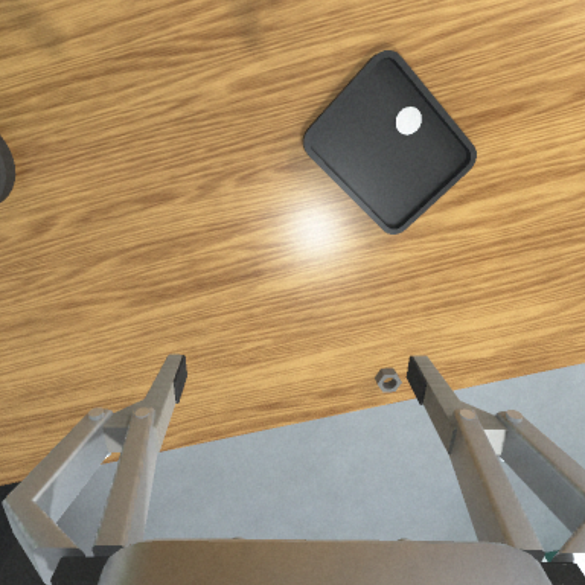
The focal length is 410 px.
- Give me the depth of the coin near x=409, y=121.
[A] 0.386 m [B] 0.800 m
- A
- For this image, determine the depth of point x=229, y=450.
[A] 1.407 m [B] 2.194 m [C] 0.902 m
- A
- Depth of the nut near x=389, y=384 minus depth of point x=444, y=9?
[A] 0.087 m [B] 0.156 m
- B
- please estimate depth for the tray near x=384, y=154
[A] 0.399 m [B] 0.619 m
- A
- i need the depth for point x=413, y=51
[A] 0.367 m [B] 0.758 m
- A
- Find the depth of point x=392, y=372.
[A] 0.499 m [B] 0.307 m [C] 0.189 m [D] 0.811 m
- A
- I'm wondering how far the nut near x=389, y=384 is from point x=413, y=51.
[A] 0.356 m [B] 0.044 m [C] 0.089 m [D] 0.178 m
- A
